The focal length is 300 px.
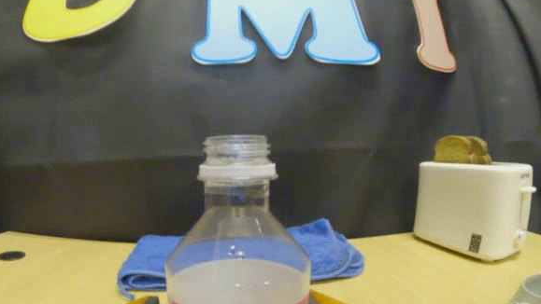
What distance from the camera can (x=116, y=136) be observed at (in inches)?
20.16

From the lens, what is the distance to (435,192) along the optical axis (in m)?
0.51

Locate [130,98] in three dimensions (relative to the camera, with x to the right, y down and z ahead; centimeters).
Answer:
(-26.4, -12.1, 51.7)

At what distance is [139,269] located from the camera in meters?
0.35

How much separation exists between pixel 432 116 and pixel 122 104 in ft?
2.14

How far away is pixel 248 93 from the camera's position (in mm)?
545

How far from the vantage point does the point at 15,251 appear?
1.341 ft

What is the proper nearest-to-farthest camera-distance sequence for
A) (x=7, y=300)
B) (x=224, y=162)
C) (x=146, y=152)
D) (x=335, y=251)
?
(x=224, y=162)
(x=7, y=300)
(x=335, y=251)
(x=146, y=152)

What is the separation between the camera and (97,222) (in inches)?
20.11

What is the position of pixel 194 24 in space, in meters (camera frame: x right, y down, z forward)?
(-0.142, -0.295, 0.538)

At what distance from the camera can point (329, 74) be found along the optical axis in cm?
56.8

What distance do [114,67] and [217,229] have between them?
54.5 centimetres

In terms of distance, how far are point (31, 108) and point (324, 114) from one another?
0.62 m

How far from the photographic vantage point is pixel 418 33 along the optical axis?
24.00 inches

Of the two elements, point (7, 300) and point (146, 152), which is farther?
point (146, 152)

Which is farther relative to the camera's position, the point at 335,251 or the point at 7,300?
the point at 335,251

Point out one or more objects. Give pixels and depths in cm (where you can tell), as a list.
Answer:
- folded blue towel [327, 250]: 45.0 cm
- white toaster [474, 208]: 40.3 cm
- uncapped water bottle [236, 293]

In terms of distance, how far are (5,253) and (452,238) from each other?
0.86 meters
